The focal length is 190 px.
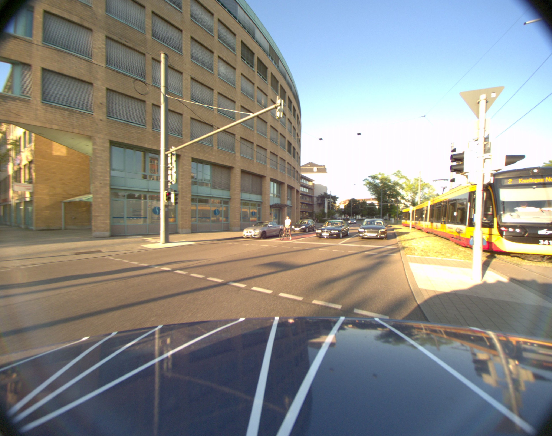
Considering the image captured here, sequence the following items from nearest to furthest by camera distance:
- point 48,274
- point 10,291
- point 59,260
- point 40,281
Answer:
point 10,291, point 40,281, point 48,274, point 59,260

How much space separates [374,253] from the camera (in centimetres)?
906

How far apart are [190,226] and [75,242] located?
7.07m

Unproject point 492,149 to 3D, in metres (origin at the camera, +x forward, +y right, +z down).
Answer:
(4.57, 5.09, -1.67)

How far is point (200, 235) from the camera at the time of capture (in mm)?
16374

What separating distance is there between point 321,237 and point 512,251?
356 inches

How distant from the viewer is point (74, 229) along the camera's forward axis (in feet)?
66.6

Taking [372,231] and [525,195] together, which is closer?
[525,195]

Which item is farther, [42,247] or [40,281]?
[42,247]

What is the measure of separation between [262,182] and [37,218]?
73.3 feet

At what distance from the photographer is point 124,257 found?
29.0 feet

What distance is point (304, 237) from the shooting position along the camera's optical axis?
1705cm

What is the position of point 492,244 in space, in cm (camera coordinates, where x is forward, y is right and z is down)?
(718, 799, 90)

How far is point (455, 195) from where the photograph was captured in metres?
10.7

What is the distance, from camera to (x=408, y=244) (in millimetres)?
11200

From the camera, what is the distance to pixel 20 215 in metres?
24.1

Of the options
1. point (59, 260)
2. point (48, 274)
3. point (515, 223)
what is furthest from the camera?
point (59, 260)

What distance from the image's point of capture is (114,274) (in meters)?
6.02

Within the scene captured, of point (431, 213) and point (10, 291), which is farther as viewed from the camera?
point (431, 213)

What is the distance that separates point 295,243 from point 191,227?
34.7 feet

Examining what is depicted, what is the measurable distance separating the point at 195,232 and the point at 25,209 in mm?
22435

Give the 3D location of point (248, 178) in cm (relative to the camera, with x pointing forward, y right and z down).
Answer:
(2316, -340, -502)

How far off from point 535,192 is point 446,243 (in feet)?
23.4
